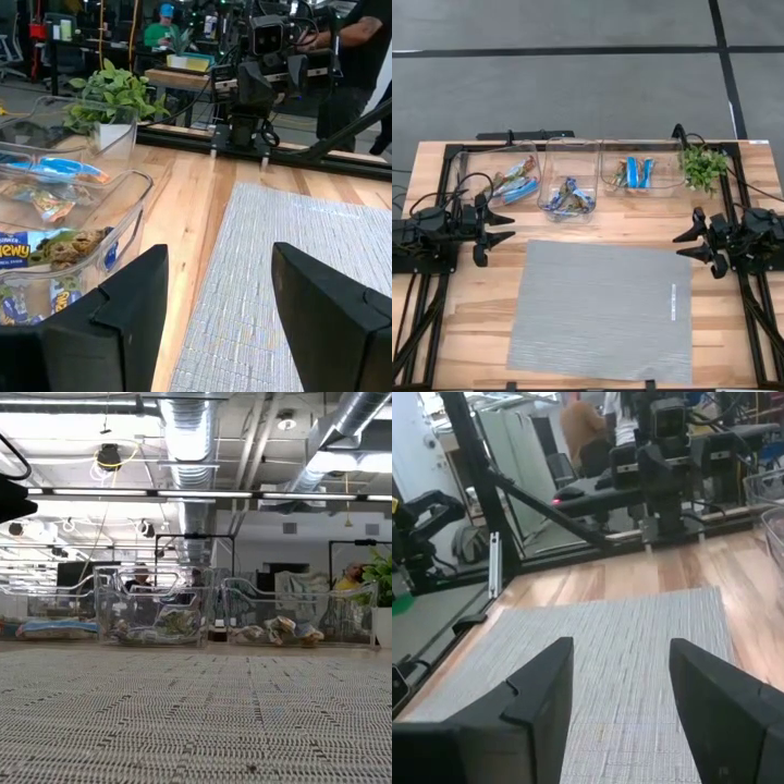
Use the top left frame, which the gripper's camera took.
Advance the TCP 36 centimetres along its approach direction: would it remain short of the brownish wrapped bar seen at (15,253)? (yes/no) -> No
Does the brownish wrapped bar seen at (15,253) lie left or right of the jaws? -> Left
